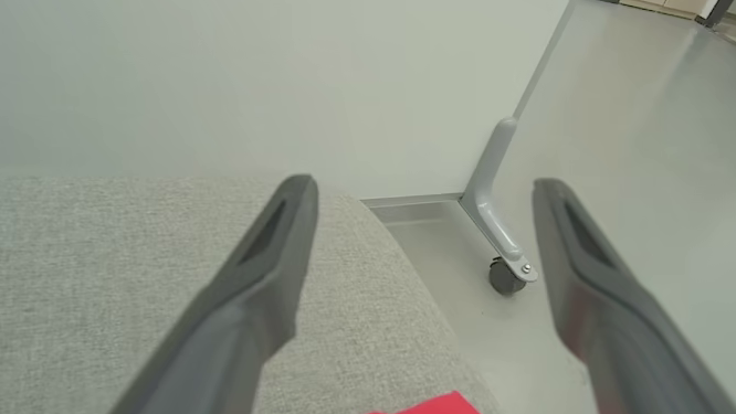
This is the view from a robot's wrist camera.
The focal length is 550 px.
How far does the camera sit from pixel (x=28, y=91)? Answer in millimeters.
~548 mm.

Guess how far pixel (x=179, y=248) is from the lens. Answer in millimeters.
~322 mm.

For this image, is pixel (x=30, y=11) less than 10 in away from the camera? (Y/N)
N.

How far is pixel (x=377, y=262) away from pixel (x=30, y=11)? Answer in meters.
~0.41 m.

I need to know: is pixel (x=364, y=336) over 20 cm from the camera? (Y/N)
Y.

